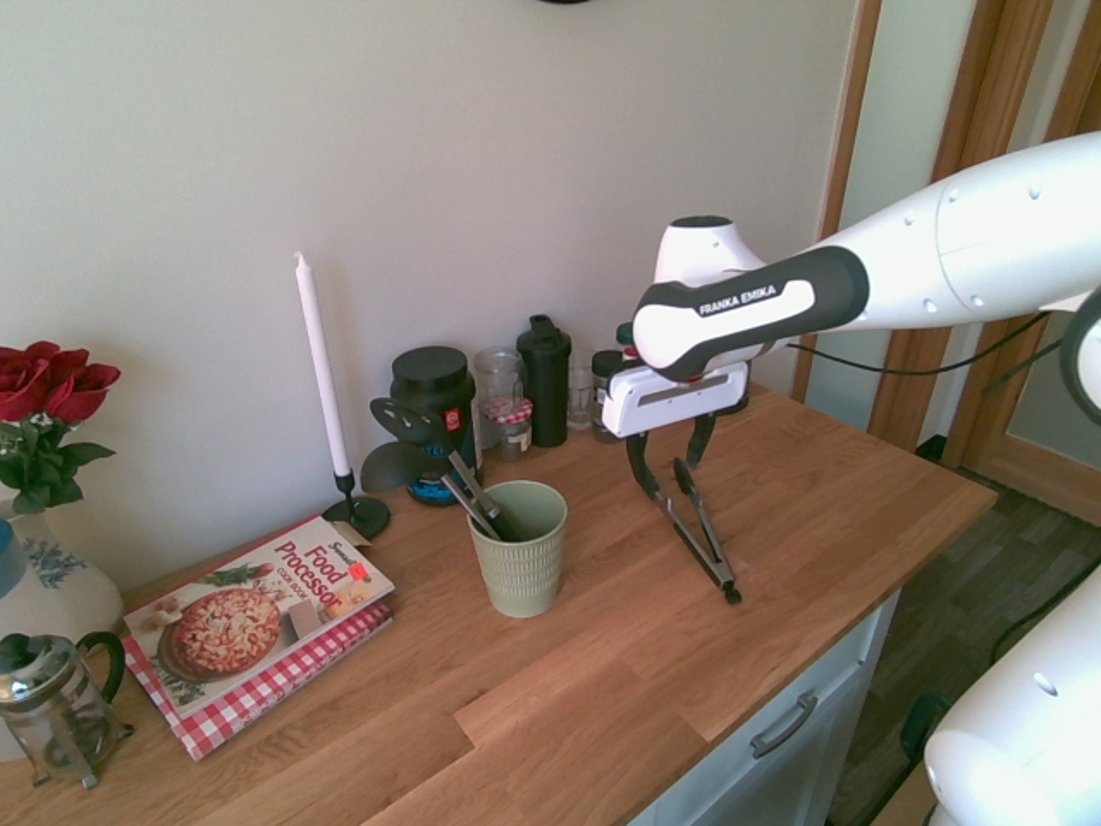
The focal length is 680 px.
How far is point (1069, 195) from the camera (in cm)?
40.4
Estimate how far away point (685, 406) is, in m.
0.872
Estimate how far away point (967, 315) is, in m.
0.499
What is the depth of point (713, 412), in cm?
91.1
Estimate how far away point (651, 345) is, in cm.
67.9
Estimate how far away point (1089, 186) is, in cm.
39.7
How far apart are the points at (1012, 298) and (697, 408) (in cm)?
44.8
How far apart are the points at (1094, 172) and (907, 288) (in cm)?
12.8
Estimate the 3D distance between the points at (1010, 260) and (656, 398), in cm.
44.7
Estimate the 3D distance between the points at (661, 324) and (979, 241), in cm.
27.9
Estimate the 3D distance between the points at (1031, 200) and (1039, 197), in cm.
0.5
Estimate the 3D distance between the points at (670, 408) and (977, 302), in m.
0.421
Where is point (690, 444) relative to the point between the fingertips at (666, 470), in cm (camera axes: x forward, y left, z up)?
0.5, -3.4, 3.6
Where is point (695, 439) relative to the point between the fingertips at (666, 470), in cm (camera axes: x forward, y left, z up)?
-1.0, -3.8, 4.3
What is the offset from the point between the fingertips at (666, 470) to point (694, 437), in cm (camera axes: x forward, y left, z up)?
-0.7, -3.7, 4.6
